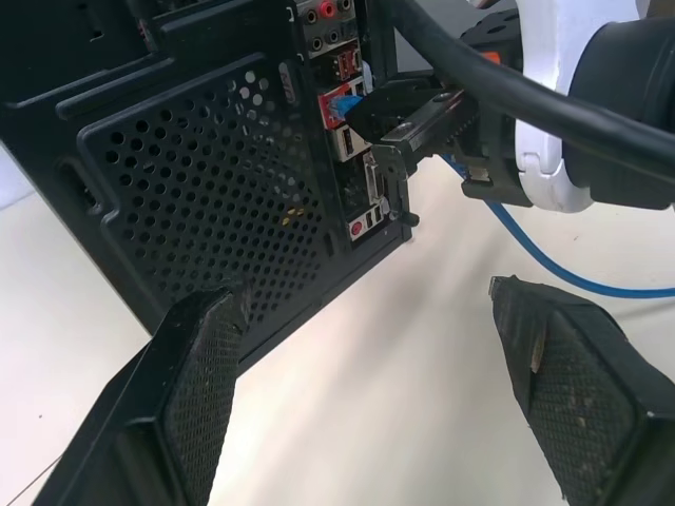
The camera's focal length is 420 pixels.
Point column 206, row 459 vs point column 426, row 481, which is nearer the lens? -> Point column 206, row 459, I think.
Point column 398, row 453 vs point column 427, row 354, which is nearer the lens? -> Point column 398, row 453, I think.
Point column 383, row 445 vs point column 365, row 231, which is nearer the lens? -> Point column 383, row 445, I think.
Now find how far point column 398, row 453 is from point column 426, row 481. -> About 0.018 m.
